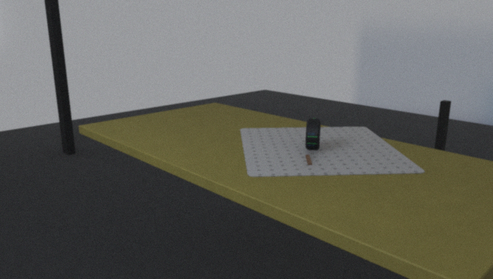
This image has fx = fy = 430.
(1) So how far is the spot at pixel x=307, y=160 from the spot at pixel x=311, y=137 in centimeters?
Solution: 8
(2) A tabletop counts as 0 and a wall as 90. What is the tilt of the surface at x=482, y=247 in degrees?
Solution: 0
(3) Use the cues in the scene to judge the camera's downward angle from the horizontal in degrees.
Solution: 16
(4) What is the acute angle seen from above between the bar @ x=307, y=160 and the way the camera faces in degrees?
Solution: 3
